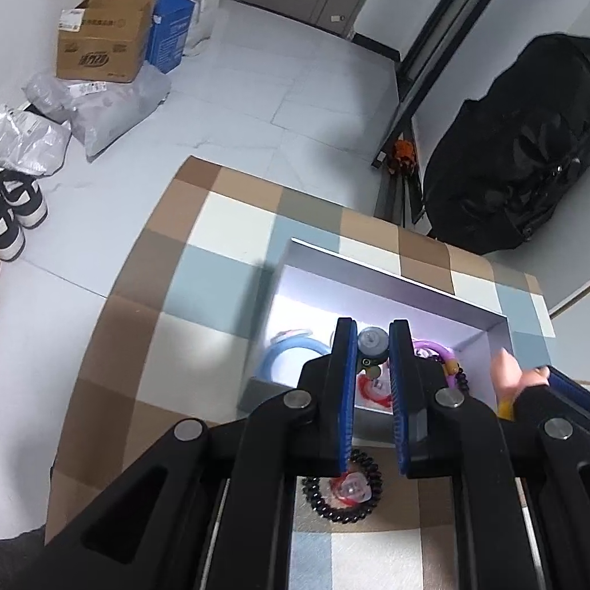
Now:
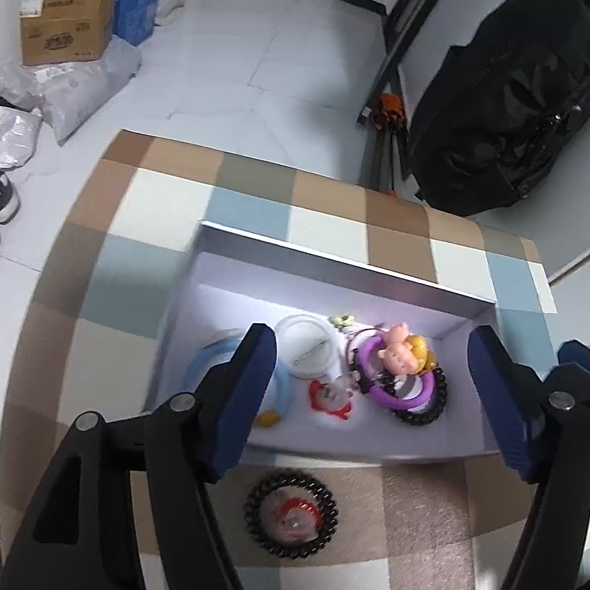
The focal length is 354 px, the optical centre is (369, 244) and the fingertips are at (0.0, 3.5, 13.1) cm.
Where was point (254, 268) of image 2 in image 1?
[324, 280]
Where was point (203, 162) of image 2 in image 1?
[266, 193]
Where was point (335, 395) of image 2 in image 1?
[381, 386]
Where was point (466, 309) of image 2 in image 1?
[484, 322]
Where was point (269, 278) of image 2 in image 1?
[334, 290]
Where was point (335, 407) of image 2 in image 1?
[381, 396]
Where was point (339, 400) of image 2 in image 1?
[384, 391]
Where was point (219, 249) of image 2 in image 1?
[298, 262]
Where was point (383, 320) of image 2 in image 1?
[418, 329]
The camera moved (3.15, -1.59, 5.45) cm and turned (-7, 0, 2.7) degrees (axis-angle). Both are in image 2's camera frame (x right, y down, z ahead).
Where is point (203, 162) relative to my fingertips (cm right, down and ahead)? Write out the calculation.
In image 1: (266, 193)
Lens distortion: too large to triangulate
Estimated depth ≈ 24.4 cm
Right of the camera ≈ -12.7 cm
Down from the camera ≈ -6.3 cm
From the fingertips = (right, down, depth) − fingertips = (-12.7, -6.3, 24.4) − (0.0, 3.5, 13.1) = (-12.7, -9.8, 11.3) cm
Would closing now pinch that exact spot? no
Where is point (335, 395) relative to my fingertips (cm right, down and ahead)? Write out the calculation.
In image 1: (381, 386)
Lens distortion: small
Corrected for the turn = (381, 386) rotated by (7, 0, -2.7) degrees = (386, 337)
Shift in y = 337 − 395 = -58 px
Pixels from centre = 337 − 244 = 93 px
Depth = (focal length × move down − pixels from centre × move ahead) / shift = (354 × (-1.59) − 93 × 5.45) / (-58) = (-562.86 − 506.85) / (-58) = -1069.71 / (-58) = 18.4 cm
Right of the camera ≈ -1.9 cm
Down from the camera ≈ 8.4 cm
From the fingertips = (right, down, depth) − fingertips = (-1.9, 8.4, 18.4) − (0.0, 3.5, 13.1) = (-1.9, 4.9, 5.3) cm
Would closing now pinch that exact spot? no
